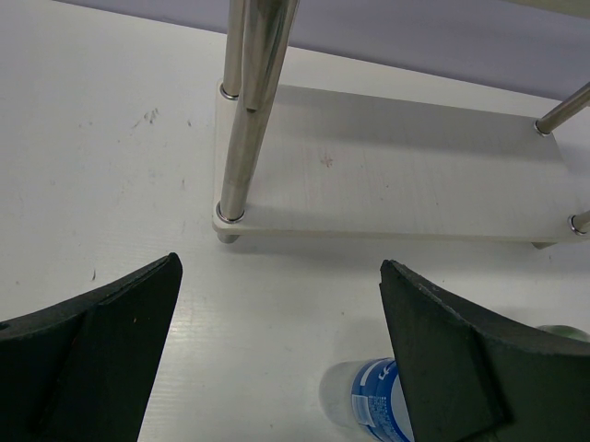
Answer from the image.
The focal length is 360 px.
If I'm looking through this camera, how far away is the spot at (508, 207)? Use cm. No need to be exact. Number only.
46
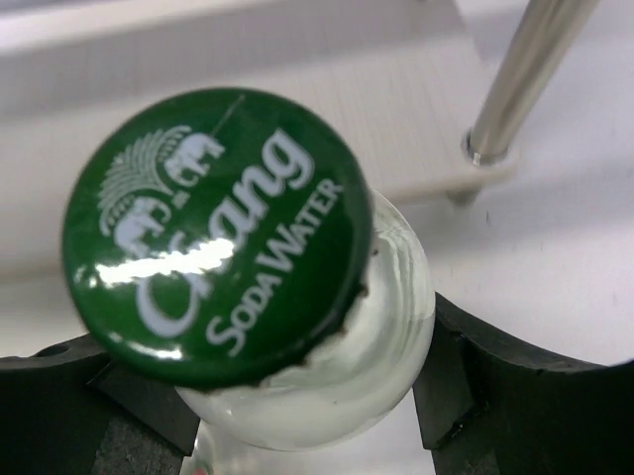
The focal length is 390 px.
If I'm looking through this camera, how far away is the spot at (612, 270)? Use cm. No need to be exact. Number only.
28
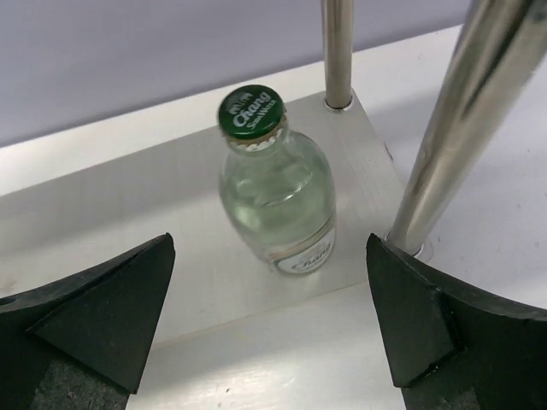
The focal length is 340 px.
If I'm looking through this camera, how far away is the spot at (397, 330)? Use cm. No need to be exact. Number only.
11
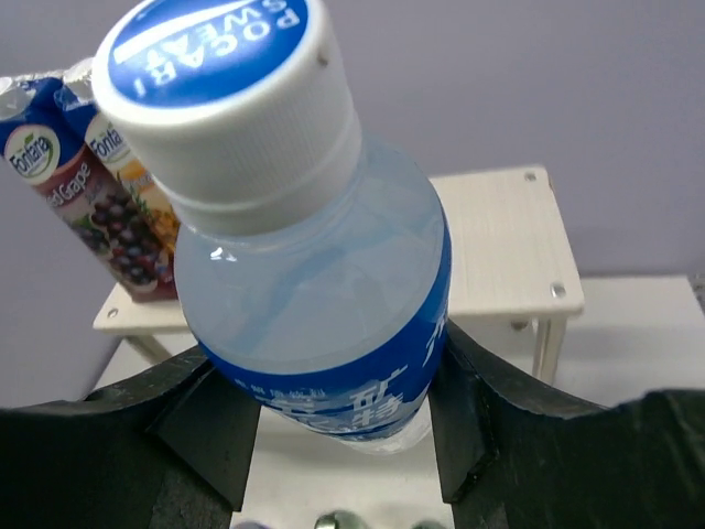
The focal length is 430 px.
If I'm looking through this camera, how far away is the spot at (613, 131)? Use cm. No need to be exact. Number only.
58
